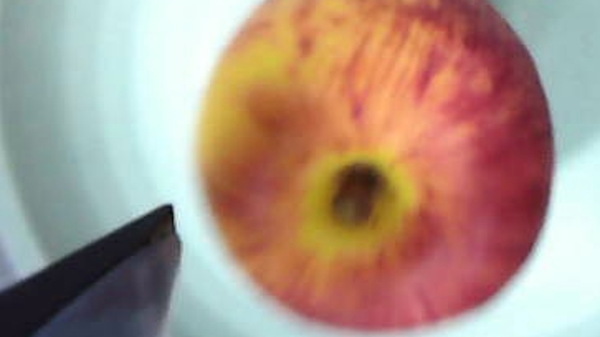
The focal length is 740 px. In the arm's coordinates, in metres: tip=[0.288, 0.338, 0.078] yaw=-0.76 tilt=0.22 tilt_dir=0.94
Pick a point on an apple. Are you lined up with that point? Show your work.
Apple: at (374, 137)
Where the gripper would land: (407, 225)
Gap right in the picture ≈ -0.005 m
Gap up in the picture ≈ 0.019 m
Picture right, in the arm's axes = (cos(yaw), sin(yaw)) = (cos(-0.76), sin(-0.76)) = (0.725, -0.689)
Picture up, in the arm's axes = (-sin(yaw), cos(yaw)) = (0.689, 0.725)
Move = gap right × picture right + gap up × picture up = -0.005 × (0.725, -0.689) + 0.019 × (0.689, 0.725) = (0.009, 0.017) m
Goal = tip + move = (0.288, 0.338) + (0.009, 0.017) = (0.297, 0.355) m
Distance to move = √(0.009² + 0.017²) = 0.019 m
Lined up (within 0.02 m)? 0.019 < 0.02, so yes
